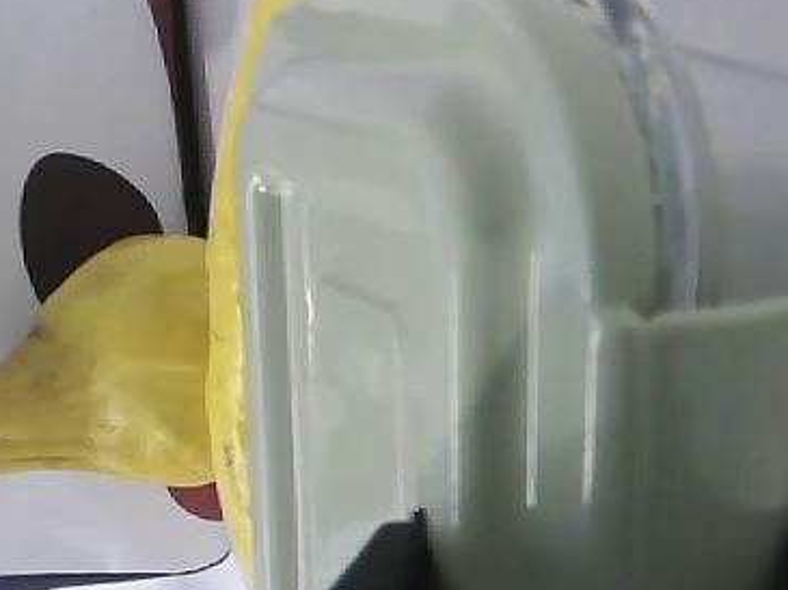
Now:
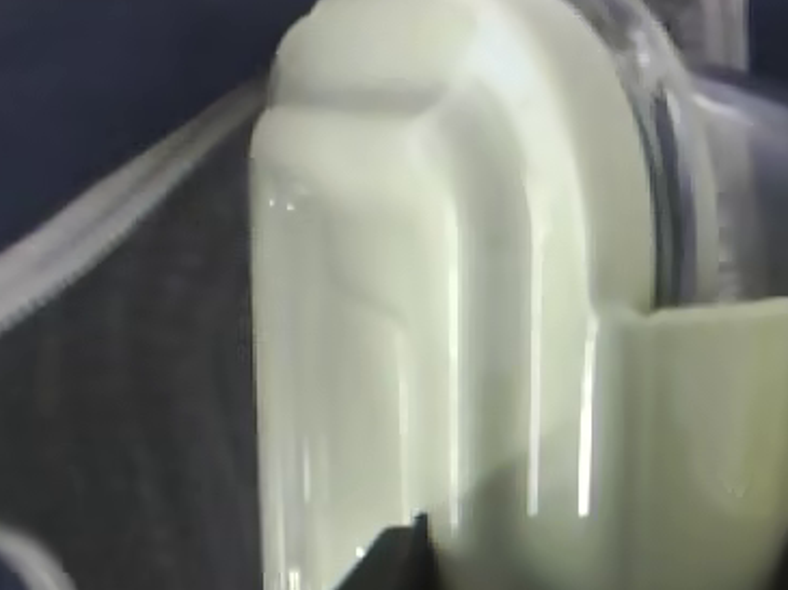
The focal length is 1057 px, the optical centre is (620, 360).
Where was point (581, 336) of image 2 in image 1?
moved
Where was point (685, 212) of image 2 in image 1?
moved
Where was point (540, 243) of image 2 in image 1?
moved
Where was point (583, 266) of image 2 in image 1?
moved
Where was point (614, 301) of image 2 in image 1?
moved
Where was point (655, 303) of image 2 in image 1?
moved
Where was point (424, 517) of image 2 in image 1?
moved
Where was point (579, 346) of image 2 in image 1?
moved
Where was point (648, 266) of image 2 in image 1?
moved
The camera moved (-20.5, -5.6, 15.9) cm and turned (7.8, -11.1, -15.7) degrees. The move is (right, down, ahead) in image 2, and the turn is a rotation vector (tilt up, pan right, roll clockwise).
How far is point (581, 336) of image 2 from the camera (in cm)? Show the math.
Same point in image 1: it moved, so can't triangulate
Estimated depth ~ 9.3 cm
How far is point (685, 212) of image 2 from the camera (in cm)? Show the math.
Same point in image 1: it moved, so can't triangulate
Estimated depth ~ 9.8 cm
